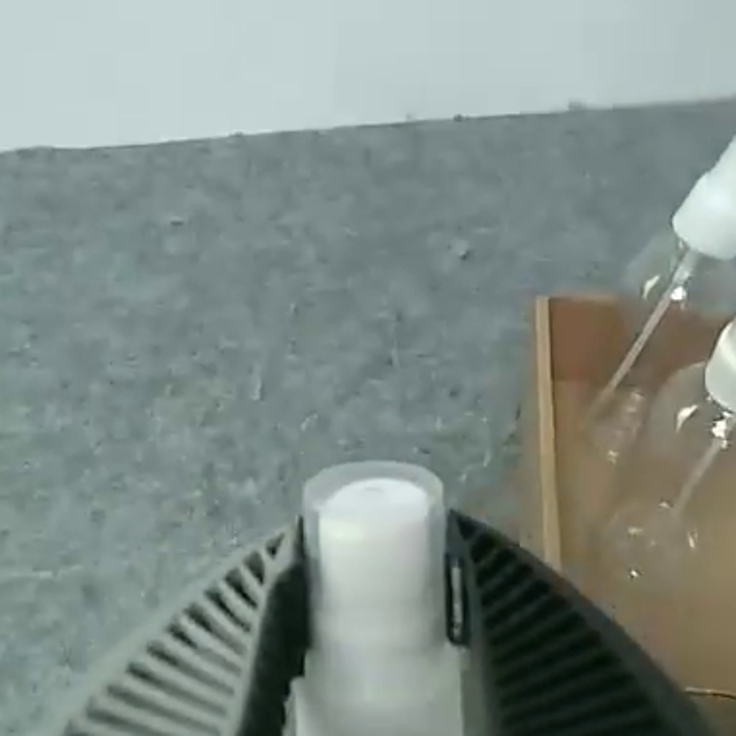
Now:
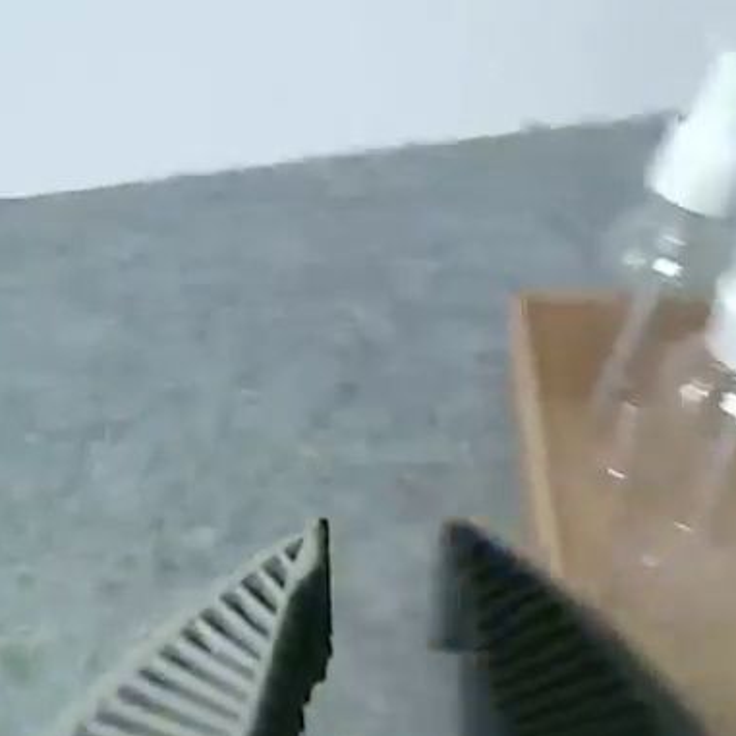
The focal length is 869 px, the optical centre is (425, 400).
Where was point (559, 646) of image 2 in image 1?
on the gripper
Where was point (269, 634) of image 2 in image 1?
on the gripper
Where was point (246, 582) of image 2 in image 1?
on the gripper
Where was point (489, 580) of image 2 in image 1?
on the gripper
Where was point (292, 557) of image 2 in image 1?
on the gripper
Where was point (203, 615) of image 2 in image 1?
on the gripper
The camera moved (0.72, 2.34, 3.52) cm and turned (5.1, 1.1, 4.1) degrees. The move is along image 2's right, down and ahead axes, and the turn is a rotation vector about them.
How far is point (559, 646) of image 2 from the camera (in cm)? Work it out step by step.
In image 1: it moves with the camera, so can't triangulate
Estimated depth ≈ 9.7 cm
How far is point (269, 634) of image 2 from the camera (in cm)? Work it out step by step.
In image 1: it moves with the camera, so can't triangulate
Estimated depth ≈ 10.0 cm
